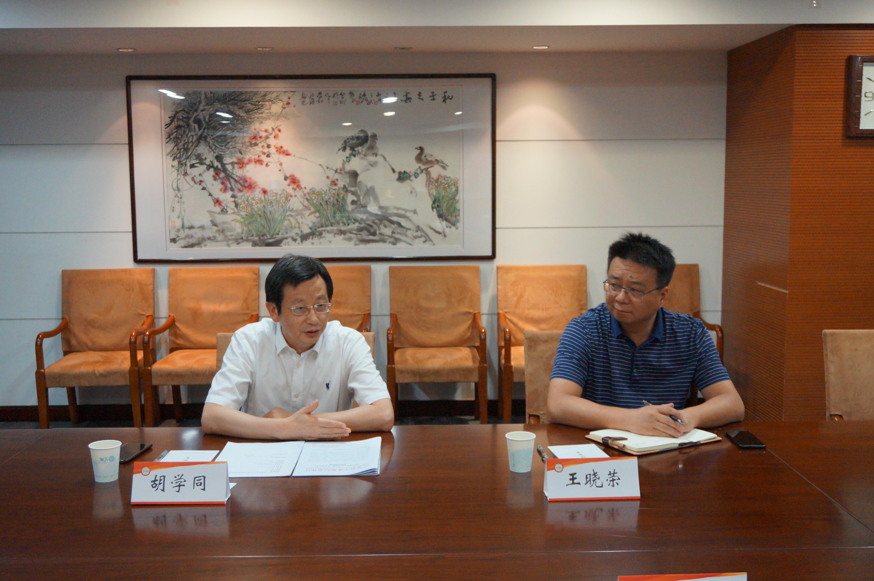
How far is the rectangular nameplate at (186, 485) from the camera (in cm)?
218.5
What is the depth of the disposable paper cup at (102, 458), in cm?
227.6
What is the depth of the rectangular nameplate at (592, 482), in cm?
214.2
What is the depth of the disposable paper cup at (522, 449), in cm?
232.7
